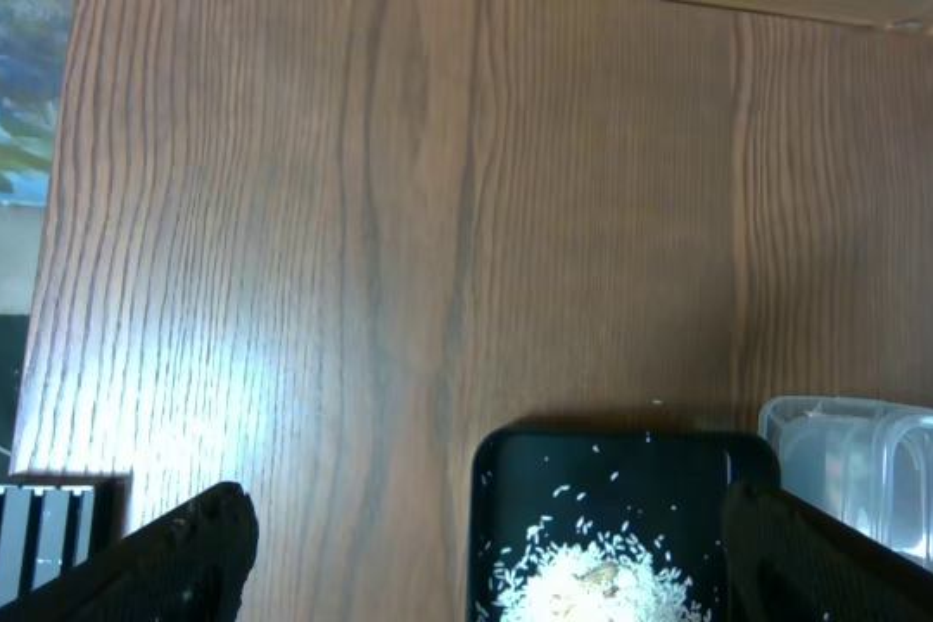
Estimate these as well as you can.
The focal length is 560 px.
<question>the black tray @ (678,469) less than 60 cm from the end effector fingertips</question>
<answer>Yes</answer>
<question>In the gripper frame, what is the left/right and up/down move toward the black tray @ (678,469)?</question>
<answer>Right 12.8 cm, then down 18.3 cm</answer>
